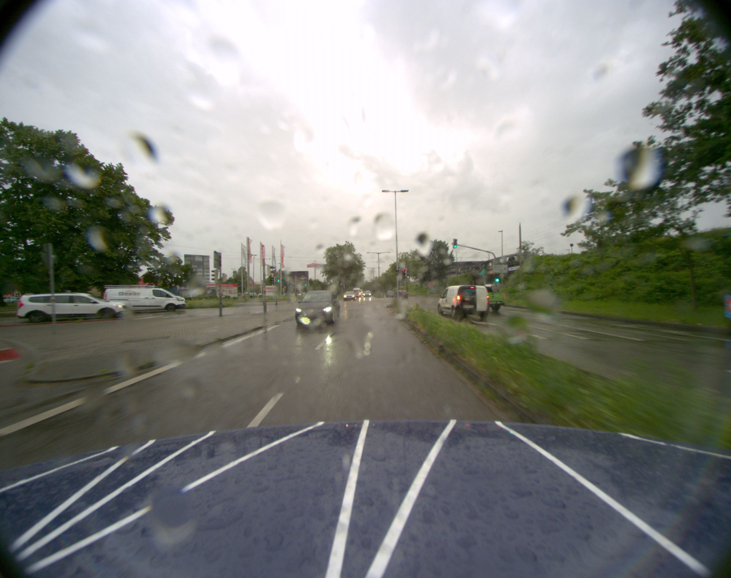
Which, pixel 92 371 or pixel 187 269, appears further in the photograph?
pixel 187 269

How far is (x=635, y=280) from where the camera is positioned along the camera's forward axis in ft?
70.2

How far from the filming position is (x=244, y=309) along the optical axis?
23.8 metres

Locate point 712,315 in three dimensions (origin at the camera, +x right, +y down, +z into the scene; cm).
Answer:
(1668, 116, 1240)

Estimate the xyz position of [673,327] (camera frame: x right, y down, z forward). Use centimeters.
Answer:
(1300, 149, 1088)

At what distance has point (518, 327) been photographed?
11281 mm

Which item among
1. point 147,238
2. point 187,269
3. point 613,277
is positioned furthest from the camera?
point 187,269

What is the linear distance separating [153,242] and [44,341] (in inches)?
1649

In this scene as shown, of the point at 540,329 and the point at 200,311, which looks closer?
the point at 540,329

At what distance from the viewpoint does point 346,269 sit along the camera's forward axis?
6223 centimetres

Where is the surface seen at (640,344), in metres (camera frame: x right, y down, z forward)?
(8.56, 1.63, 8.04)

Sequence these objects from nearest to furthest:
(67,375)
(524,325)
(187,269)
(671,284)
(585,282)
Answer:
(67,375) < (524,325) < (671,284) < (585,282) < (187,269)

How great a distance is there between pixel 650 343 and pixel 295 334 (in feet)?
38.9

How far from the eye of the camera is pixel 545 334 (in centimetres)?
959

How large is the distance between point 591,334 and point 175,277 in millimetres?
58521

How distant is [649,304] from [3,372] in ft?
96.9

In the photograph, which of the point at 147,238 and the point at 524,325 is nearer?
the point at 524,325

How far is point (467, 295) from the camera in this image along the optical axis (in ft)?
40.6

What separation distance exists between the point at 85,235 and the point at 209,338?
1460 inches

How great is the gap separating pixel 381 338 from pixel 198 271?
53.7 m

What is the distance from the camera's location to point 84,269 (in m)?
37.2

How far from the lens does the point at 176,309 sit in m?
21.4

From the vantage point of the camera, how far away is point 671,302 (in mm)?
16320
